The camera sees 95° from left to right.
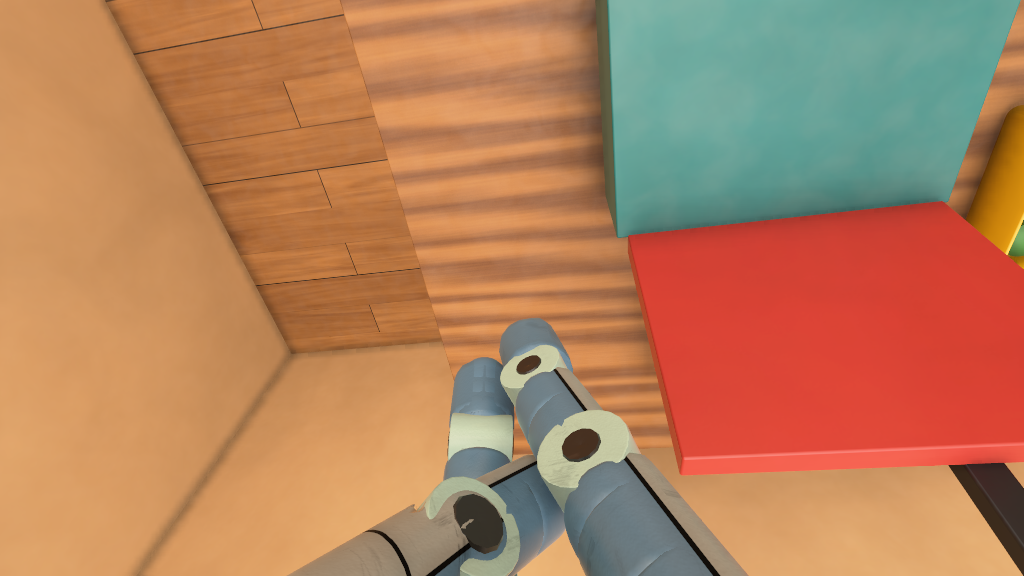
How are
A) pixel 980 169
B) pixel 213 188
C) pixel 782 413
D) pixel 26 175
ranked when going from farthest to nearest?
1. pixel 213 188
2. pixel 26 175
3. pixel 980 169
4. pixel 782 413

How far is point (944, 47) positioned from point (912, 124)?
62mm

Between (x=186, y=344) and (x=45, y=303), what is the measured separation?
39.0cm

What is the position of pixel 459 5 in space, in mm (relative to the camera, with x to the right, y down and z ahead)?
(-56, -301, 499)

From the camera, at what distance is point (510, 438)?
0.119 meters

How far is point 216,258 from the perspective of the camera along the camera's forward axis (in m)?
1.555

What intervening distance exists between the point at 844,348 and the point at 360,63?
552 millimetres

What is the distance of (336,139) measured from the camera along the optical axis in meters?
1.417

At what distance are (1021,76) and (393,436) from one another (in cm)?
148.1

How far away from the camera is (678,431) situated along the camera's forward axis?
326 millimetres

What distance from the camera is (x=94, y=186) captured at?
3.860 ft

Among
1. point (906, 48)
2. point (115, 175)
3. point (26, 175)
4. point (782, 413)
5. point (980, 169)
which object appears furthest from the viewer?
point (115, 175)

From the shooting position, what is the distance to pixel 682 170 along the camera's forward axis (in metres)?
0.458

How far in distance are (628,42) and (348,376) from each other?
5.226ft

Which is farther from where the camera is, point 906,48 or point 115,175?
point 115,175

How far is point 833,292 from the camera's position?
0.393 meters

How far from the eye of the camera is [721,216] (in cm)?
48.1

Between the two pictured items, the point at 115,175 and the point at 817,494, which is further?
the point at 115,175

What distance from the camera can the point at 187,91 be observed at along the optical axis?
1.368 m

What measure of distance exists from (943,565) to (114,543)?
1844mm

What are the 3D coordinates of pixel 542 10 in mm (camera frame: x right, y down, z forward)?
(32, -294, 496)

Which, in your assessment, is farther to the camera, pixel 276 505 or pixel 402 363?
pixel 402 363

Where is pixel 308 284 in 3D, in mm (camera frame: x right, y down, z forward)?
(-746, -13, 1714)
